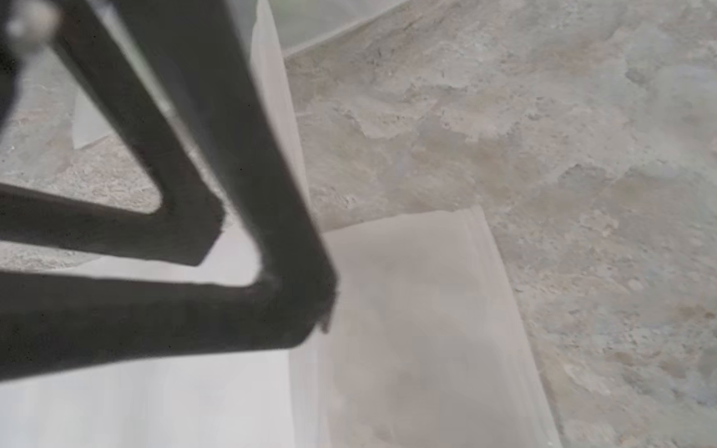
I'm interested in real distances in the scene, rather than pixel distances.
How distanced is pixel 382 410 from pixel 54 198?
151 mm

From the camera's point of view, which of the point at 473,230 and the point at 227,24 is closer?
the point at 227,24

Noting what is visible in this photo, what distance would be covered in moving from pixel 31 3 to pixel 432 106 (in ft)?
0.868

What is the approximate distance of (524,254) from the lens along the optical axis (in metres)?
0.251

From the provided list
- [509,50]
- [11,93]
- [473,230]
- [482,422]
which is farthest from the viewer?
[509,50]

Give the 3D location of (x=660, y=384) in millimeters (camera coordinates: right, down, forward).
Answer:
(110, 56, 211)

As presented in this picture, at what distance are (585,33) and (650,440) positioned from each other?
20.4cm

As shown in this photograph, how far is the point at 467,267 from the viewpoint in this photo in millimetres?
248

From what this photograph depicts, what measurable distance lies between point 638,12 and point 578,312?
0.173m

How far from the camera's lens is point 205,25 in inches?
2.65

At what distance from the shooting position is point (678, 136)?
278 millimetres

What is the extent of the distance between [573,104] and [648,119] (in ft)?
0.109

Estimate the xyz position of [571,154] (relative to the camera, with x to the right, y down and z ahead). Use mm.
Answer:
(97, -27, 280)

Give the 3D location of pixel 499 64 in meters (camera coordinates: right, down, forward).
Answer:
(0.072, -0.074, 0.321)

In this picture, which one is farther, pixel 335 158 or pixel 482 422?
pixel 335 158

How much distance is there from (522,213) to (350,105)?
11.0cm

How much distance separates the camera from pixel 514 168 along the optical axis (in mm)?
279

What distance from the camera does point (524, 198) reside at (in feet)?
0.881

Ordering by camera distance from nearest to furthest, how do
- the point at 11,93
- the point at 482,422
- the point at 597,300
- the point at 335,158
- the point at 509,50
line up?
the point at 11,93
the point at 482,422
the point at 597,300
the point at 335,158
the point at 509,50

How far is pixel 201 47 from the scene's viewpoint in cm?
6.7

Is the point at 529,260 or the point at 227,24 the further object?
the point at 529,260

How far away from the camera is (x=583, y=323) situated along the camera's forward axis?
22.9 cm

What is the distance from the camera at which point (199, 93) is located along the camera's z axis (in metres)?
0.067
